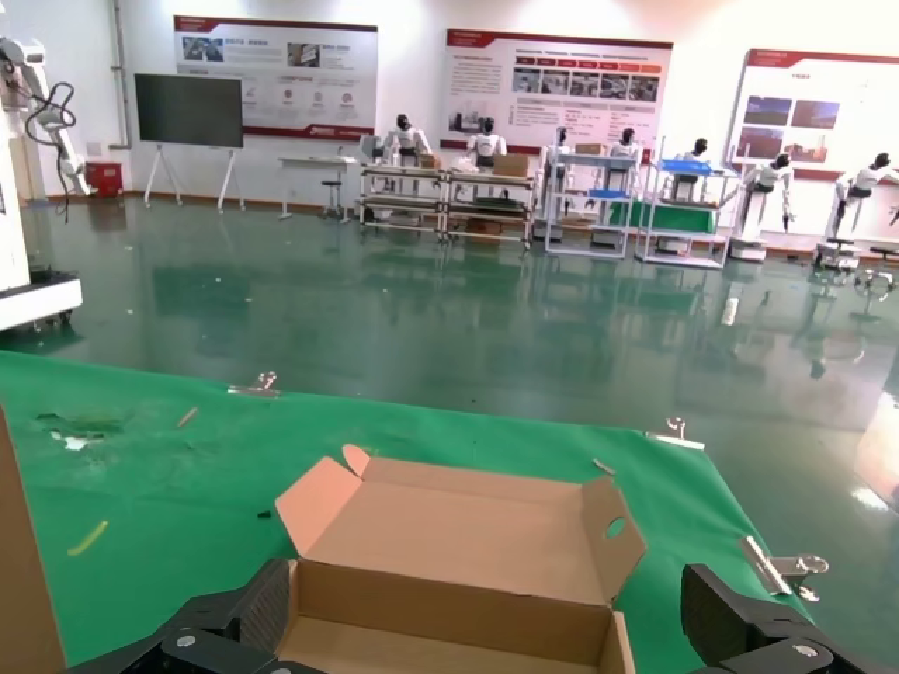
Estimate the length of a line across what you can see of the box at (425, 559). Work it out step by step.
Real size ~ 25.5 cm
Edges: (298, 559), (638, 559)
Apparent size = 638 - 298 = 340 px
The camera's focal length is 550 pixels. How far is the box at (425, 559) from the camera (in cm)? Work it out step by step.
Depth = focal length * real size / apparent size = 550 * 25.5 / 340 = 41.2 cm
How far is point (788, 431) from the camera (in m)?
2.113
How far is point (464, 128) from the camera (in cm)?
513.0
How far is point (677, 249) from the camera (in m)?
4.949
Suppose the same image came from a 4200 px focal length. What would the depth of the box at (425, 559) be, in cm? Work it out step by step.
Depth = focal length * real size / apparent size = 4200 * 25.5 / 340 = 315.0 cm
